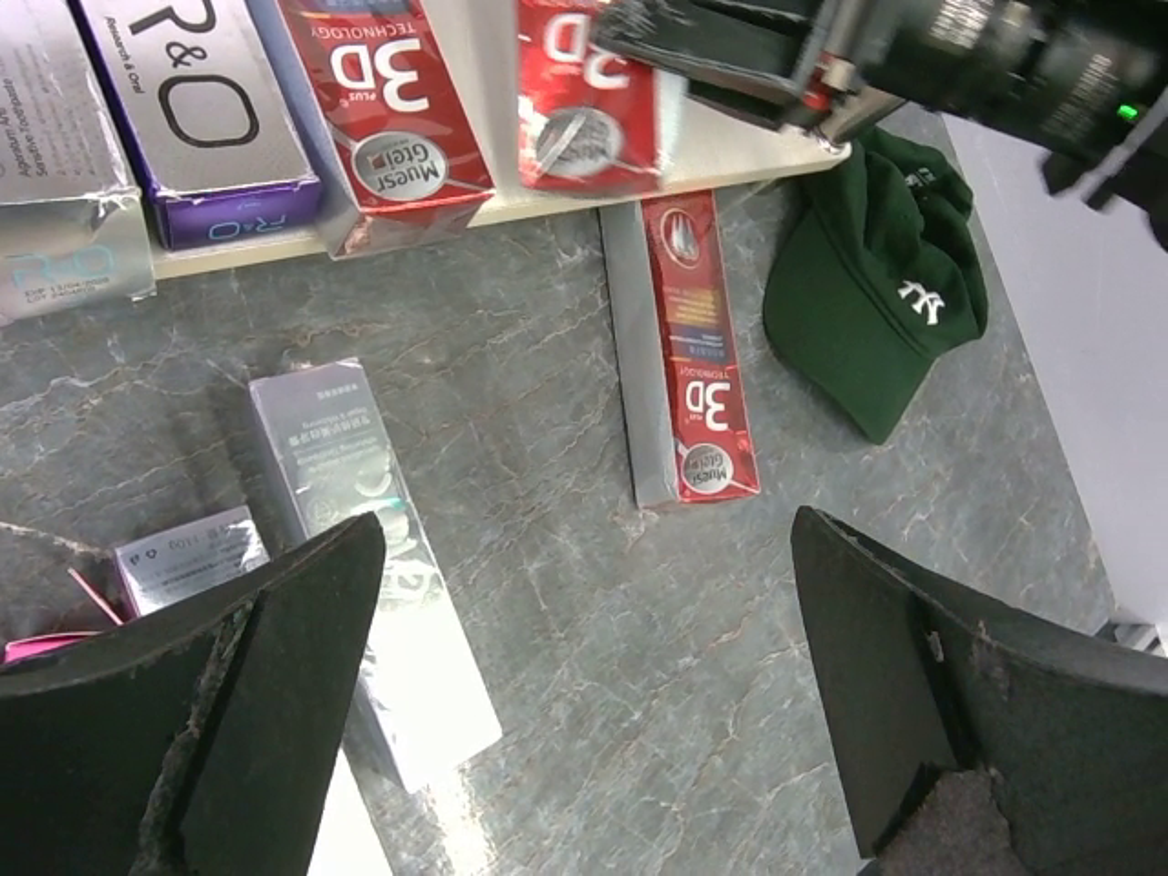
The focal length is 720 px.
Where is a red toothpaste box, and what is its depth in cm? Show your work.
Location: (690, 448)
Endpoints: (620, 359), (732, 343)
Size in the image = √((732 − 620)² + (359 − 343)²) = 113 px
Real size ≈ 6.4 cm
Depth = focal length × real size / size in the image = 720 × 6.4 / 113 = 40.8 cm
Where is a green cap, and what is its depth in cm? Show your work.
Location: (878, 287)
Endpoints: (810, 209), (957, 345)
Size in the image = √((957 − 810)² + (345 − 209)²) = 200 px
Real size ≈ 14.0 cm
Depth = focal length × real size / size in the image = 720 × 14.0 / 200 = 50.4 cm
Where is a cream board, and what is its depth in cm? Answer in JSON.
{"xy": [723, 150], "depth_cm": 40.0}
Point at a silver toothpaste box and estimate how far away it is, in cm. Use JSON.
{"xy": [75, 241], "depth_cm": 19.9}
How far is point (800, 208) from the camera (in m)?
0.527
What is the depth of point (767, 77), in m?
0.261
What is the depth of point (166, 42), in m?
0.213
